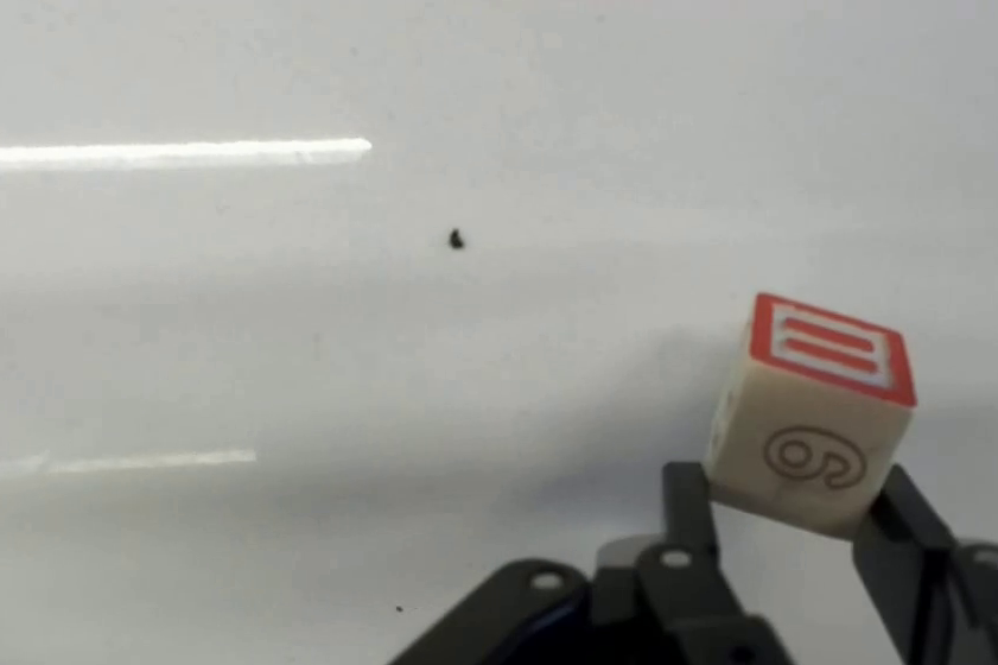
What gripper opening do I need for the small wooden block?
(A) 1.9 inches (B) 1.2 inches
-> B
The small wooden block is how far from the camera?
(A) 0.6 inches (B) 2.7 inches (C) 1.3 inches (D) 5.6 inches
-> D
